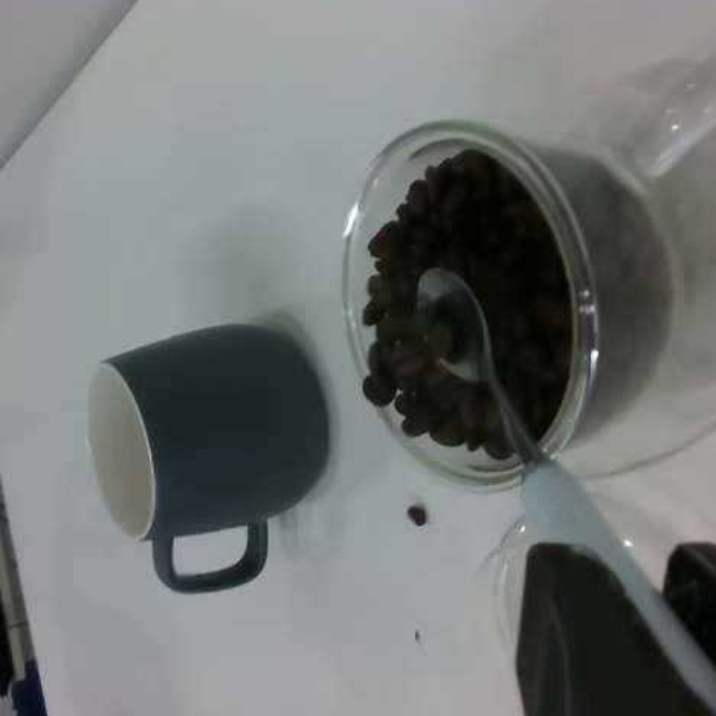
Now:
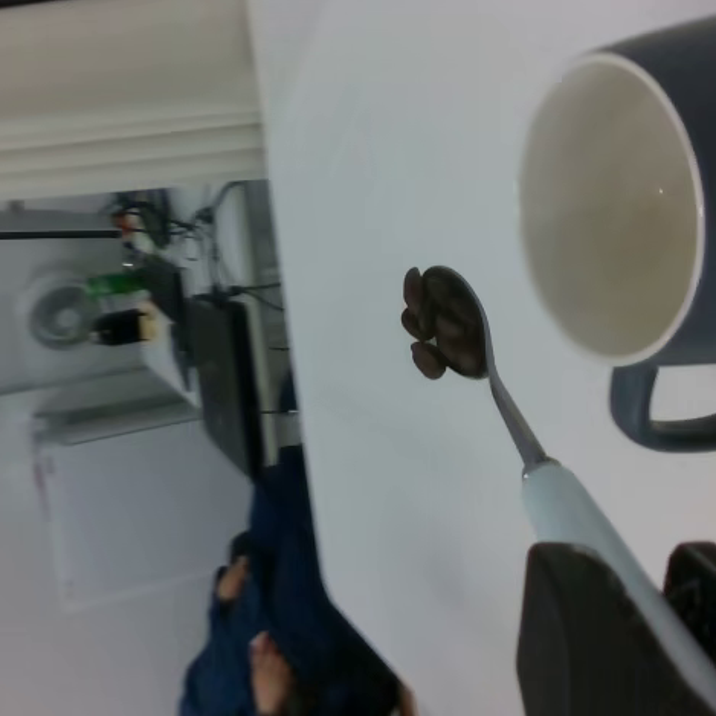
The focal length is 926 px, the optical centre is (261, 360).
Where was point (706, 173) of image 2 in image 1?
[149, 431]
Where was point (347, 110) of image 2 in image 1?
[37, 361]
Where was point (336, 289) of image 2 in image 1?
[43, 502]
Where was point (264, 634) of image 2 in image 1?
out of view
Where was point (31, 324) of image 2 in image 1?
out of view
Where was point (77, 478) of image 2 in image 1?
out of view
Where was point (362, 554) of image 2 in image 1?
out of view
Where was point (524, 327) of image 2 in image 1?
hidden
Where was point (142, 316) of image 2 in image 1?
out of view
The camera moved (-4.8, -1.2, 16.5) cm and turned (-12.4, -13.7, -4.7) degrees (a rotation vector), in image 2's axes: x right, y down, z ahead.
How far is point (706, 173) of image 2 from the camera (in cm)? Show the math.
Same point in image 1: (149, 431)
Lens distortion: small
Without the rotation = (149, 431) rotated by (12.4, 13.7, 4.7) degrees = (375, 229)
Shift in x = 375 − 706 = -331 px
Pixels from centre = 375 − 261 = 114 px
Depth = (focal length × move right − pixels from centre × move ahead) / shift = (926 × (-4.8) − 114 × 16.5) / (-331) = (-4444.8 − 1881) / (-331) = -6325.8 / (-331) = 19.1 cm
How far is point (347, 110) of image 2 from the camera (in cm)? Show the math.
Same point in image 1: (37, 361)
Lens distortion: small
Without the rotation = (37, 361) rotated by (12.4, 13.7, 4.7) degrees = (270, 150)
Shift in x = 270 − 347 = -77 px
Pixels from centre = 270 − 261 = 9 px
Depth = (focal length × move right − pixels from centre × move ahead) / shift = (926 × (-4.8) − 9 × 16.5) / (-77) = (-4444.8 − 148.5) / (-77) = -4593.3 / (-77) = 59.7 cm
